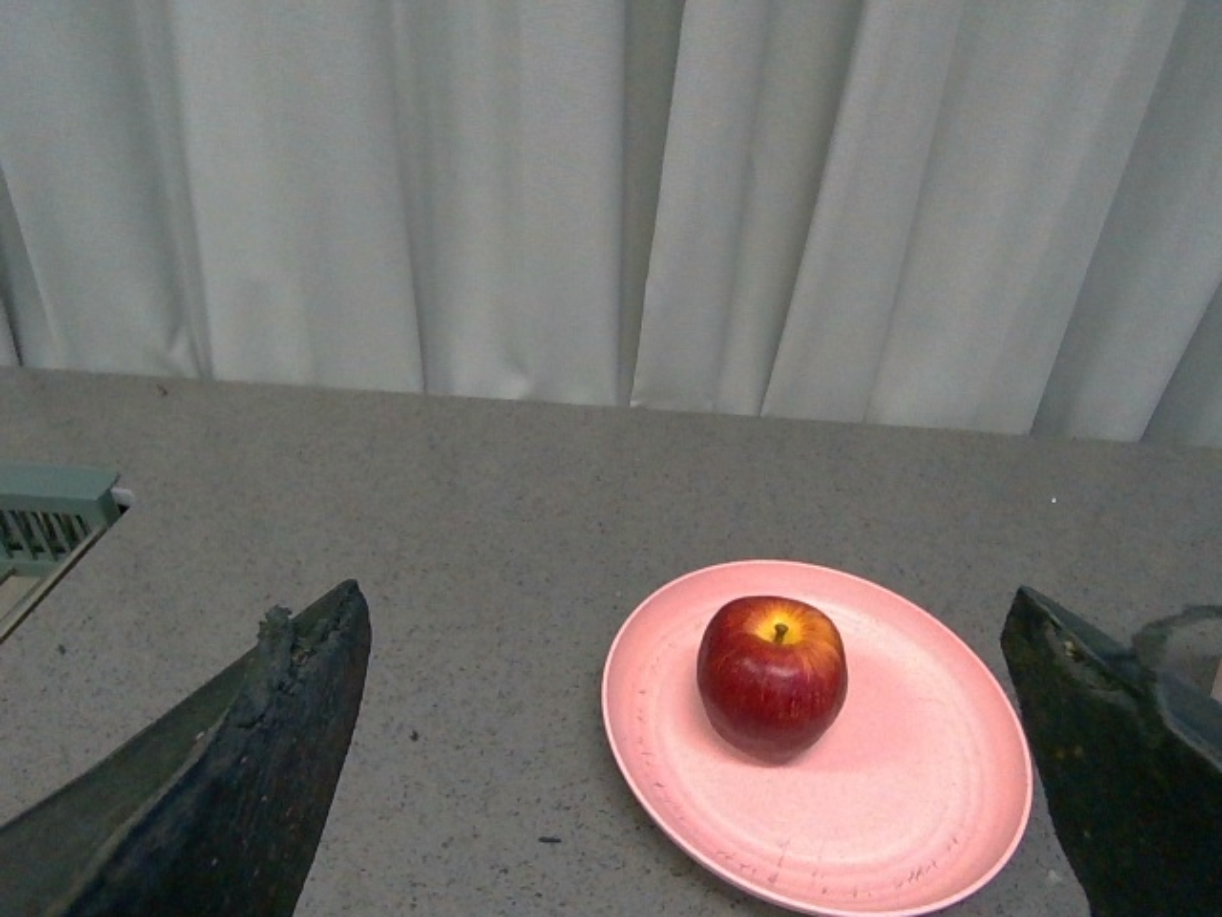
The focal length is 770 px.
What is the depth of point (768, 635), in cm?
38.8
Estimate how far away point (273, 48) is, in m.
0.571
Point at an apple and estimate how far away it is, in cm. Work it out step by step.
Pixel: (770, 663)
Edge pixels: (772, 597), (772, 761)
Span in the image = 761 - 597 = 164 px
True span ≈ 8.3 cm
Depth = focal length × true span / span in the image = 770 × 8.3 / 164 = 39.0 cm
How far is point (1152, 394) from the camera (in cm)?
71.9
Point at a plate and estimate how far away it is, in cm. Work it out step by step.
Pixel: (902, 812)
Edge pixels: (615, 639), (1018, 841)
Span in the image = √((1018 - 615)² + (841 - 639)²) = 451 px
True span ≈ 22.2 cm
Depth = focal length × true span / span in the image = 770 × 22.2 / 451 = 37.9 cm
